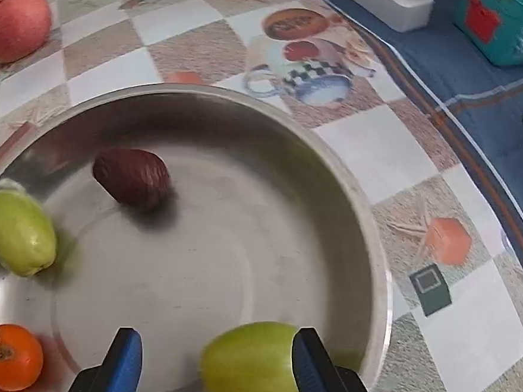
Query: If the dark brown fruit at pixel (133, 180) were knocked directly away from the green fruit at pixel (20, 231), would it slide toward the left or right edge of the picture?
Result: right
Query: If a reach ended at the dark brown fruit at pixel (133, 180) instead of the green fruit at pixel (20, 231), which way must the arm go to fix it, right or left?
Result: left
